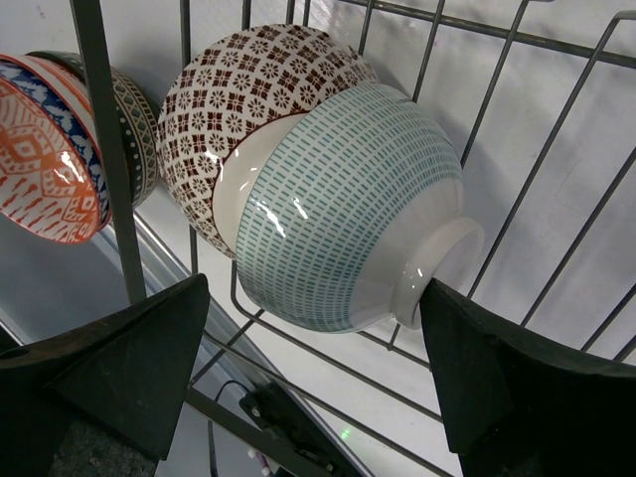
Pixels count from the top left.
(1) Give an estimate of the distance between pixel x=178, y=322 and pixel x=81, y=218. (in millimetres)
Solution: Approximately 196 millimetres
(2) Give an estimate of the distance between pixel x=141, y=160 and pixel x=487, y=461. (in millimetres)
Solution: Approximately 240 millimetres
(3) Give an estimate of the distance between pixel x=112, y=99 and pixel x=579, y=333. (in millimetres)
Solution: Approximately 254 millimetres
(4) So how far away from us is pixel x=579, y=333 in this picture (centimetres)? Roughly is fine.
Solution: Approximately 21 centimetres
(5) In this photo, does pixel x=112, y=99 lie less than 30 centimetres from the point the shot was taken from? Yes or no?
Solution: Yes
